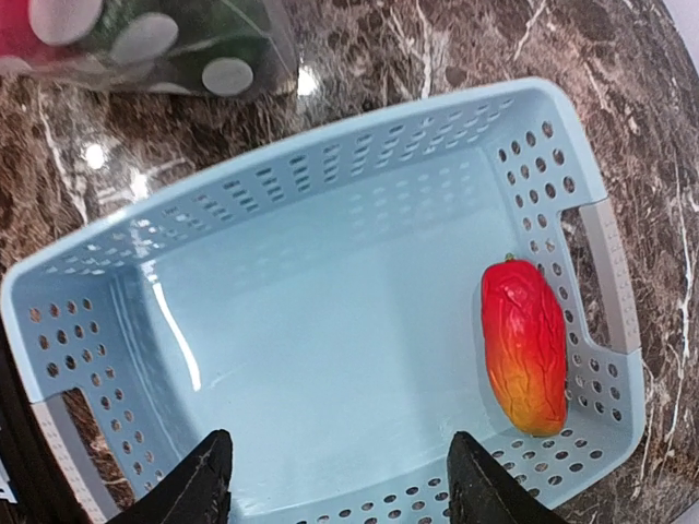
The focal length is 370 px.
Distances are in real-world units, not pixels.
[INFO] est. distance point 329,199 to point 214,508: 176 mm
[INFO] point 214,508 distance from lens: 77 mm
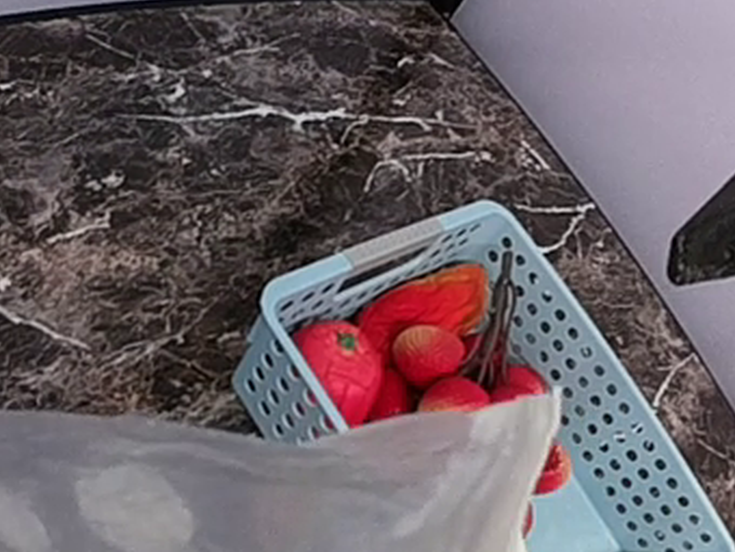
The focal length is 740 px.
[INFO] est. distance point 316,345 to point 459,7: 621 mm
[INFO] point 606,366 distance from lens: 462 mm
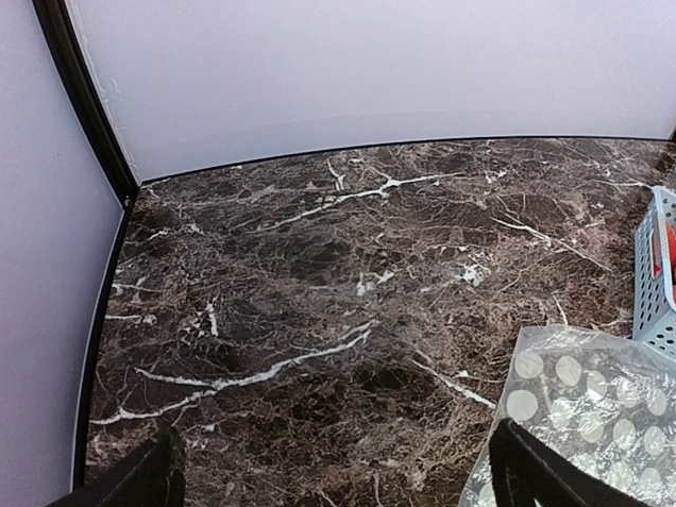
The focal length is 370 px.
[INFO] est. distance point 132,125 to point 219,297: 305 mm
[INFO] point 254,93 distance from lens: 456 mm
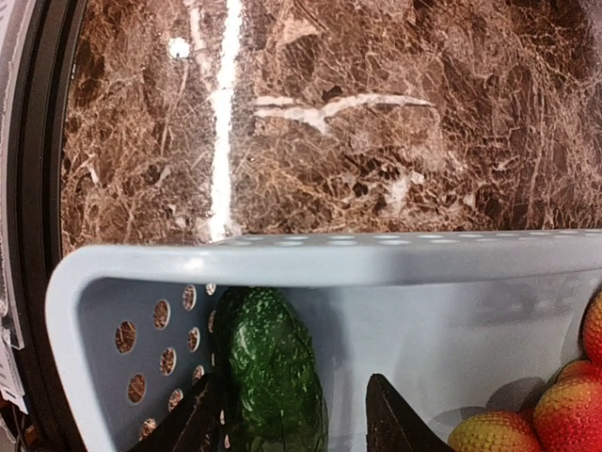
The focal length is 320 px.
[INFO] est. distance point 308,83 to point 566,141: 120 mm
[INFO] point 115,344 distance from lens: 64 mm
